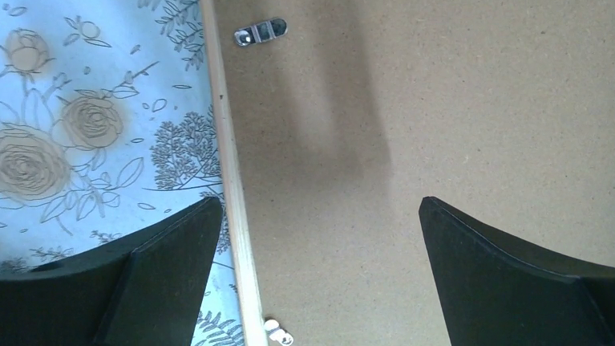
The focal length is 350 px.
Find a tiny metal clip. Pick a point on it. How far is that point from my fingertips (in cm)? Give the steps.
Where the fingertips would meet: at (322, 200), depth ≈ 14.9 cm
Tiny metal clip: at (269, 29), depth ≈ 15.2 cm
Forward = object depth - fingertip depth = 15.2 - 14.9 = 0.3 cm
Right of the fingertips ≈ -2.3 cm
Down from the fingertips ≈ -7.5 cm
Distance = √(forward² + right² + down²) = √(0.3² + (-2.3)² + (-7.5)²) = 7.9 cm
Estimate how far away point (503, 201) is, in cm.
20.4
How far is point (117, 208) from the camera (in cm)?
18.5
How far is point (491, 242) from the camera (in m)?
0.091
